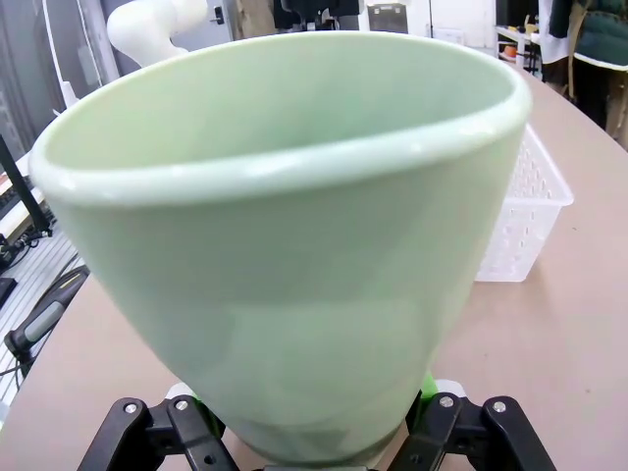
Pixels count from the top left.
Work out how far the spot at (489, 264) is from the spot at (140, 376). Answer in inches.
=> 8.9 inches
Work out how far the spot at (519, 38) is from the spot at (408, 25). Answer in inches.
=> 56.8 inches
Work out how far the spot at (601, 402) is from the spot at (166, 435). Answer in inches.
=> 8.1 inches
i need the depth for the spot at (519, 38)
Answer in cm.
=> 203.6 centimetres
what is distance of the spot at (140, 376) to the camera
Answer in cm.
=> 19.4 centimetres
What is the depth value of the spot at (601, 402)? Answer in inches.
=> 5.3 inches
